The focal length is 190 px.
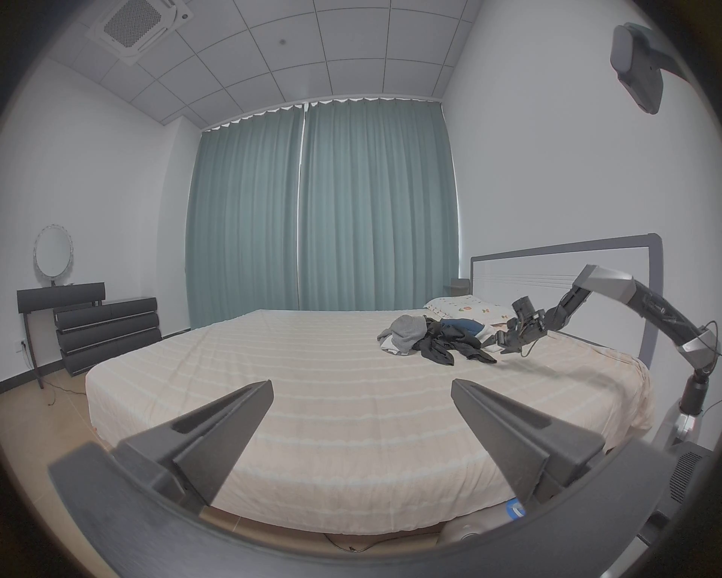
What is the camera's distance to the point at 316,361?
669 millimetres

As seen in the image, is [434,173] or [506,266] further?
[434,173]

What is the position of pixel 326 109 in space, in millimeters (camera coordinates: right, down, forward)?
(-402, -2172, 1826)

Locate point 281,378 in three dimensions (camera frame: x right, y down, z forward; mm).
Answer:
(-240, 273, 535)

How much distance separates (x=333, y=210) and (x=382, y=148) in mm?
899

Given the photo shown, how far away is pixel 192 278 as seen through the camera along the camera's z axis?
2.03 metres

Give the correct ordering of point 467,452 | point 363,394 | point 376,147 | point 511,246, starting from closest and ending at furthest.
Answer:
point 467,452 → point 363,394 → point 511,246 → point 376,147

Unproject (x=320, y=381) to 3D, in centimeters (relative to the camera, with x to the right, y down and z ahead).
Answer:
(-11.5, 27.4, 53.4)

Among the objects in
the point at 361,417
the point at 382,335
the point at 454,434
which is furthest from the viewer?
the point at 382,335

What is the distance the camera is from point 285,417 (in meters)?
0.37

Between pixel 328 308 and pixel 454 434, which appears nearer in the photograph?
pixel 454 434

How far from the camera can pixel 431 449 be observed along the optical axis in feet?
0.91

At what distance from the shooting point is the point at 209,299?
204.6cm

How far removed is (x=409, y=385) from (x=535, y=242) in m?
1.07

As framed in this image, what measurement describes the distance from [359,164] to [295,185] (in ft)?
2.40

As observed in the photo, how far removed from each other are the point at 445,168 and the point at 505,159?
3.145 feet

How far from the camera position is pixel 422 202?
1.90 meters

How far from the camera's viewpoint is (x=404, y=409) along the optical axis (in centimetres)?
40.2

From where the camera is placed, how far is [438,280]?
1960 millimetres

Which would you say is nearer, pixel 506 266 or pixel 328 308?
pixel 506 266

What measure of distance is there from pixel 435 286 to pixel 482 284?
1.854 ft

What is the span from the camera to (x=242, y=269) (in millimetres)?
2002

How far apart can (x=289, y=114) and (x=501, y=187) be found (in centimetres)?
250.8
